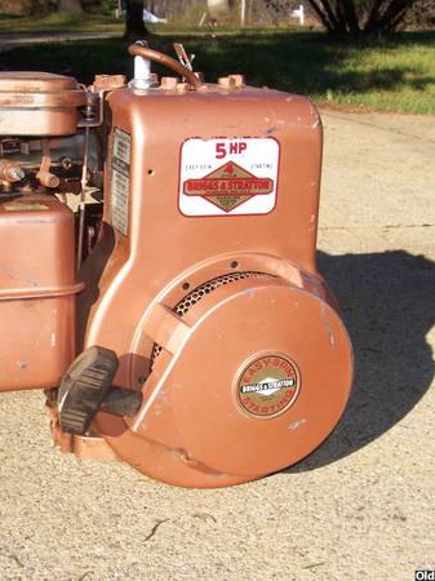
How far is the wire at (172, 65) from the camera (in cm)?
68.5
